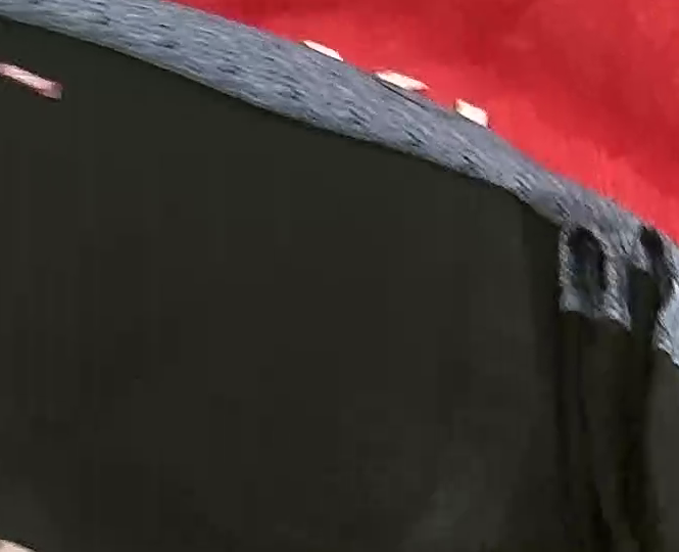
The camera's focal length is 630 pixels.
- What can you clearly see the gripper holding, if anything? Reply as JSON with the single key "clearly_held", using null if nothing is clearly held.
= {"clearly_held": null}
- The spot at pixel column 668, row 369 closer than the spot near column 95, row 308? True or false?
= false
- What depth would a depth sensor at the camera report for the spot at pixel column 401, row 245? In centimeters, please. Roughly is fine. Leave out the unit.
= 22
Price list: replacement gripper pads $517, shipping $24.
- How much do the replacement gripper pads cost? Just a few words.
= $517
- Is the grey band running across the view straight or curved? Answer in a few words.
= It is curved.
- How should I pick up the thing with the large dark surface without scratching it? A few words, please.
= Grip it gently by the edge.
